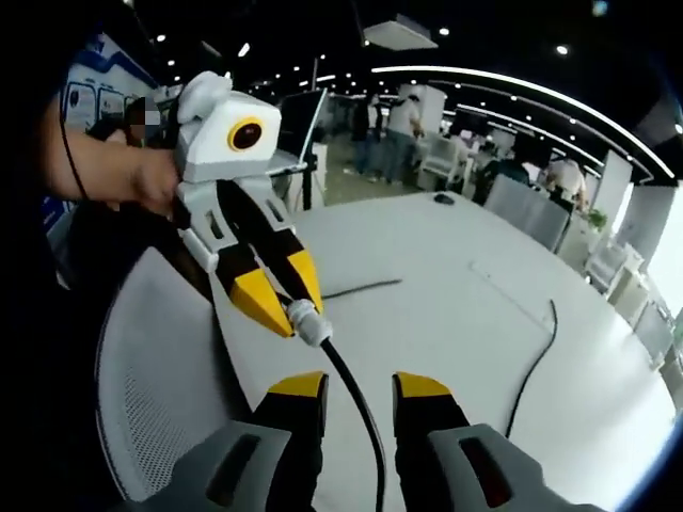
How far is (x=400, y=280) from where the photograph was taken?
0.477 meters

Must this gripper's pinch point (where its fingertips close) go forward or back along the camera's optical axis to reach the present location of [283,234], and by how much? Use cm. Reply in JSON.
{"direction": "forward", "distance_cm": 3.5}

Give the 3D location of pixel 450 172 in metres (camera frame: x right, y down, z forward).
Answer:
(1.313, -1.231, 2.604)

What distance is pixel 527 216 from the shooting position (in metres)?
0.855

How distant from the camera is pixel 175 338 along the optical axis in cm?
22.5

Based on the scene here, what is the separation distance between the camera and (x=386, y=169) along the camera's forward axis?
3515 mm

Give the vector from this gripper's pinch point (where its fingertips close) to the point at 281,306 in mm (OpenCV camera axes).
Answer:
(-48, -36, 8)

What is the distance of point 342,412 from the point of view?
248mm

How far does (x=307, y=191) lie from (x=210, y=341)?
2.186ft

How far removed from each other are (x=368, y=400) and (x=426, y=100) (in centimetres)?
469.2

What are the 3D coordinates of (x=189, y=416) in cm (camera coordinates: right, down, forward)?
(-18.6, 17.4, 16.3)

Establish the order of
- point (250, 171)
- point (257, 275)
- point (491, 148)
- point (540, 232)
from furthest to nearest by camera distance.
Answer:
point (491, 148)
point (540, 232)
point (250, 171)
point (257, 275)

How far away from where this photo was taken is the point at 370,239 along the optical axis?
0.594m

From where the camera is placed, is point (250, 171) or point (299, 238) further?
point (299, 238)

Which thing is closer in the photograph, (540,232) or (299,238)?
(299,238)

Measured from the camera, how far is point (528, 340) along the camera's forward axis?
36.0 cm

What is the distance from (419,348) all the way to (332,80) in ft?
18.783

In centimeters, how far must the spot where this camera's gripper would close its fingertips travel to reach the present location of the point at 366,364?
20.6

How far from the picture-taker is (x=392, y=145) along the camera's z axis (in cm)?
325.0

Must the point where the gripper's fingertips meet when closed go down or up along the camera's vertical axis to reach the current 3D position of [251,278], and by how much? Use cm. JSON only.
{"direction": "up", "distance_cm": 5.3}

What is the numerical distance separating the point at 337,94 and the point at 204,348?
18.763 feet

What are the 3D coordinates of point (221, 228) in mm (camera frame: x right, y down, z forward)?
(-87, -24, 131)

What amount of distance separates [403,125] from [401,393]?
374.0 centimetres

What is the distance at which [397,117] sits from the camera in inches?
116.63

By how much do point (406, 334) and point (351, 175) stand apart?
3.637 meters

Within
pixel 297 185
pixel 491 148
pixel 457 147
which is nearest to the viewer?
pixel 297 185
